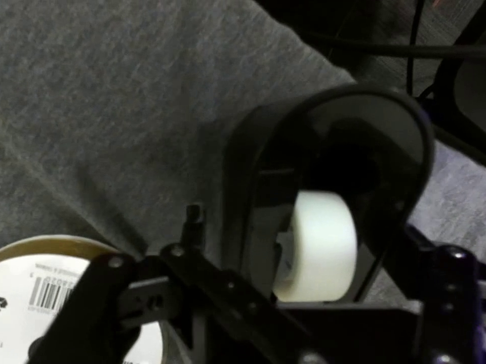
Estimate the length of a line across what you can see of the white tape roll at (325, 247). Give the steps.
Physical size ≈ 2.4 cm
Edge pixels: (293, 243), (356, 259)
Size in pixels = √((356 - 293)² + (259 - 243)²) = 65 px
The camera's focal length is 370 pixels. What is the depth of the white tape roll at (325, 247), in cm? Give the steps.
Depth = focal length · physical size / size in pixels = 370 · 2.4 / 65 = 13.7 cm
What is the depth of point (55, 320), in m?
0.089
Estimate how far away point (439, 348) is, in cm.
7.3
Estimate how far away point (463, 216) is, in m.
0.214
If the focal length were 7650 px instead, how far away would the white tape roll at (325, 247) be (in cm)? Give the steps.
Depth = focal length · physical size / size in pixels = 7650 · 2.4 / 65 = 282.5 cm
